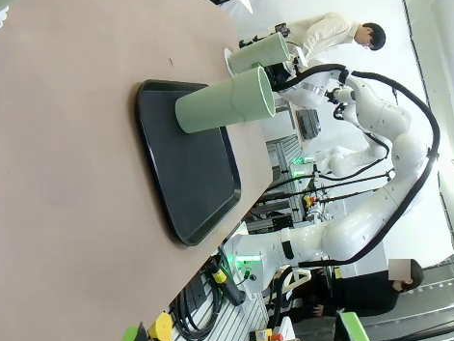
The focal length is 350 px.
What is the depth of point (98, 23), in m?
0.396
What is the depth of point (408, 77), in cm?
283.1
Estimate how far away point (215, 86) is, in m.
0.552
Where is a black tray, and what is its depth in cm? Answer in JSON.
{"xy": [195, 170], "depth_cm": 61.9}
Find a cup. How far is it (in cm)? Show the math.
Position in the image: (242, 98)
Endpoints: (219, 83), (228, 124)
Apparent size = sqrt((228 - 219)^2 + (124 - 83)^2) = 42 px
True size: about 6.8 cm
Depth = focal length * true size / apparent size = 350 * 6.8 / 42 = 56.7 cm
